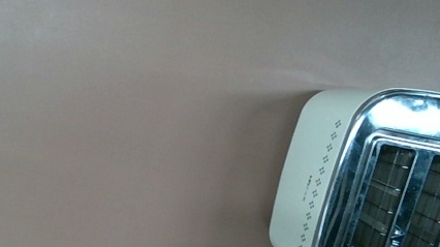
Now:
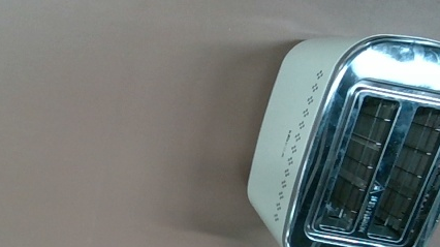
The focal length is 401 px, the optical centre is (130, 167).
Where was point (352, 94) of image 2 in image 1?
[370, 142]
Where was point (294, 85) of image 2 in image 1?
[314, 133]
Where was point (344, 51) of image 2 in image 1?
[361, 102]
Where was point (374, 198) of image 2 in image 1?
[395, 243]
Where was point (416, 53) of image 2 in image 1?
[430, 105]
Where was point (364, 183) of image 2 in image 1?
[384, 227]
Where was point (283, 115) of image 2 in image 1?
[304, 160]
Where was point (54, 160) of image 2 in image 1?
[82, 200]
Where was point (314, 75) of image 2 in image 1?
[332, 124]
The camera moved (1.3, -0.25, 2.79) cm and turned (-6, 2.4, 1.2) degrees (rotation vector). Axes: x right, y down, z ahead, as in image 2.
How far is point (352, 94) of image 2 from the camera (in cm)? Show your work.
Match in image 1: (370, 142)
Lens distortion: small
Without the rotation = (370, 142) rotated by (6, -2.4, -1.2) degrees = (350, 96)
Shift in x = 350 − 352 = -2 px, too small to triangulate
Depth by eye ≈ 36.8 cm
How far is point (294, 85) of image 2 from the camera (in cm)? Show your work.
Match in image 1: (314, 133)
Lens distortion: small
Without the rotation = (314, 133) rotated by (6, -2.4, -1.2) degrees = (295, 87)
Shift in y = 87 − 85 = 2 px, too small to triangulate
Depth by eye ≈ 45.5 cm
